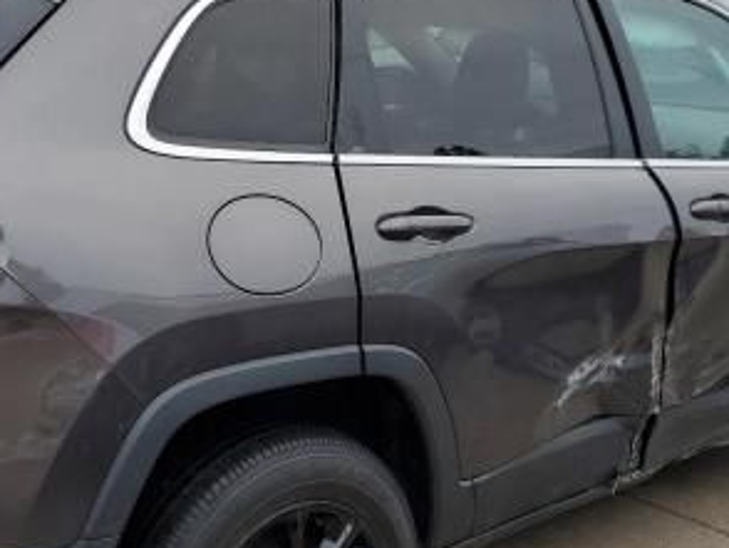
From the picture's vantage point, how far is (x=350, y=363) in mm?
2520

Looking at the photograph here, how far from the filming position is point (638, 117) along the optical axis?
10.8 ft

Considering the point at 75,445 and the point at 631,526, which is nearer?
the point at 75,445

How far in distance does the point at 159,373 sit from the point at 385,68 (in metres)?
0.89

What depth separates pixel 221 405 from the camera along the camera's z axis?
7.97 ft

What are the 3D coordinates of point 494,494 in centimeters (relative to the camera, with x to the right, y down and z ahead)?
(29, 50, 296)

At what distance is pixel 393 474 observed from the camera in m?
2.83

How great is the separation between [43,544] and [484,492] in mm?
1099

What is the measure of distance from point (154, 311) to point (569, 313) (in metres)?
1.12

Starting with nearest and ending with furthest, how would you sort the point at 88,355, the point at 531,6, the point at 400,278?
the point at 88,355, the point at 400,278, the point at 531,6

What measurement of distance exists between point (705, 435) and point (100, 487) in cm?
196

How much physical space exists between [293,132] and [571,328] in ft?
2.83

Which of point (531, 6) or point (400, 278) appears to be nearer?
point (400, 278)

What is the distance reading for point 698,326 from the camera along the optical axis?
11.2ft

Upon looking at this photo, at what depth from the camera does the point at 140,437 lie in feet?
7.37

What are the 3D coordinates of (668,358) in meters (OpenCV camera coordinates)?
(0.77, 0.21, 3.33)

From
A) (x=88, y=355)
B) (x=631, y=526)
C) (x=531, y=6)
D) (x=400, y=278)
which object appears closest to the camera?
(x=88, y=355)

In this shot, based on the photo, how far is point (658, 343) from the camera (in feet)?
10.8

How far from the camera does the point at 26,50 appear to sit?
2.24 m

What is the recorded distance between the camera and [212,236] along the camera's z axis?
2.33 metres

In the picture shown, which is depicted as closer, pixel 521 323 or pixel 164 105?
pixel 164 105

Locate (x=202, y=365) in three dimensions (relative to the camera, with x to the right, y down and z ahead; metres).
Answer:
(-0.29, 0.16, 2.30)

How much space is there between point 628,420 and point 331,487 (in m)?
1.04
